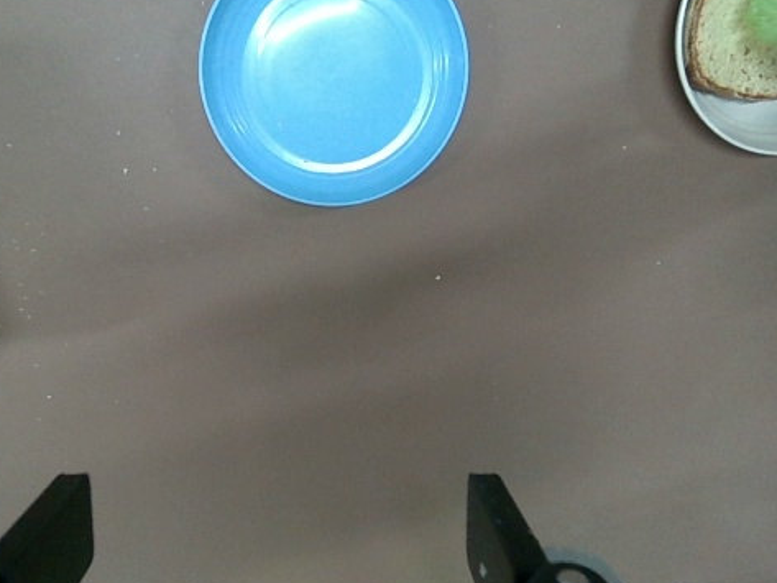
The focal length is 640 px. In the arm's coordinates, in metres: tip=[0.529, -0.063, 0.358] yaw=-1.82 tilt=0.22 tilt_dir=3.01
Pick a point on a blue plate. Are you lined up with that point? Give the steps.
Blue plate: at (334, 48)
Where the gripper would land: (296, 192)
Error right in the image ≈ 0.032 m
Error up in the image ≈ 0.106 m
Image right, in the arm's axes = (cos(yaw), sin(yaw)) = (cos(-1.82), sin(-1.82)) = (-0.247, -0.969)
Image up, in the arm's axes = (-sin(yaw), cos(yaw)) = (0.969, -0.247)
Move = error right * image right + error up * image up = 0.032 * (-0.247, -0.969) + 0.106 * (0.969, -0.247) = (0.095, -0.057) m
New position = tip + move = (0.529, -0.063) + (0.095, -0.057) = (0.624, -0.120) m
Distance to move = sqrt(0.095^2 + (-0.057)^2) = 0.111 m
Lined up (within 0.02 m)? 0.111 >= 0.02, so no
